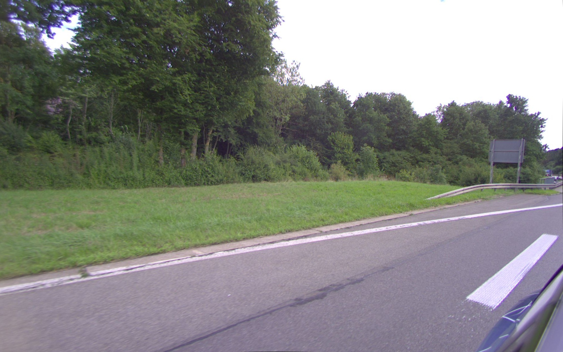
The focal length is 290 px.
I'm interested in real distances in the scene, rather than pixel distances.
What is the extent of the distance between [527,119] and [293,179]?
60.6 meters

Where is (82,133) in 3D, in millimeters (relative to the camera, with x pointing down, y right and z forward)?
(-3971, -20812, 31095)

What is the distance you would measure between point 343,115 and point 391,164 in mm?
12382

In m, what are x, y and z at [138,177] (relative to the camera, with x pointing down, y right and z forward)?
(0.25, -6.82, 14.27)

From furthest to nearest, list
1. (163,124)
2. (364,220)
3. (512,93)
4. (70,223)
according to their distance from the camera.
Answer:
1. (512,93)
2. (163,124)
3. (364,220)
4. (70,223)

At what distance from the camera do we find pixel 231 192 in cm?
1334

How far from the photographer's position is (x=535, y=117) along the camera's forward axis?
56566 mm

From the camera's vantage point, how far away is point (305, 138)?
5446 cm

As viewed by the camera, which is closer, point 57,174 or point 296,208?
point 296,208

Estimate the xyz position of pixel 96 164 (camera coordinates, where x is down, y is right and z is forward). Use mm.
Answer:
(-394, -8831, 14143)

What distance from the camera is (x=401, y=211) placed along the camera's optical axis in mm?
10841

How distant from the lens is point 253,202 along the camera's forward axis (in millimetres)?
10515

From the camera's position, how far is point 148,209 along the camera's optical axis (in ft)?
27.1

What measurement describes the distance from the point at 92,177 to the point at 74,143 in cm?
2219

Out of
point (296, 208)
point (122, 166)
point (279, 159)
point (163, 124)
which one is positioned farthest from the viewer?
point (279, 159)

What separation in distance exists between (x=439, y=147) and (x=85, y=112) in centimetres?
5513

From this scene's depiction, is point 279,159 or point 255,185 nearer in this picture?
point 255,185

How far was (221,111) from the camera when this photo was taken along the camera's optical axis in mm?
17009

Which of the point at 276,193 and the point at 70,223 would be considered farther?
the point at 276,193

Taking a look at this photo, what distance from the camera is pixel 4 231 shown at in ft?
18.7

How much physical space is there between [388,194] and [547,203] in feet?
26.5

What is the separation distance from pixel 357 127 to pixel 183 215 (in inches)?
2423

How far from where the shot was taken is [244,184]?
16569 mm
